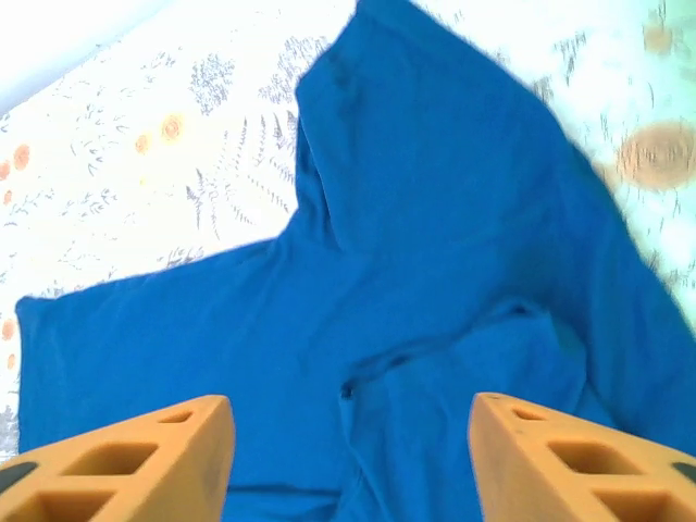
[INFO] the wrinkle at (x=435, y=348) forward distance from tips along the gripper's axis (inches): 5.9
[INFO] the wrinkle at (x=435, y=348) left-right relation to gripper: right
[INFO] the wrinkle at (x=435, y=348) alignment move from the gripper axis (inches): 2.1 to the right, 3.8 down
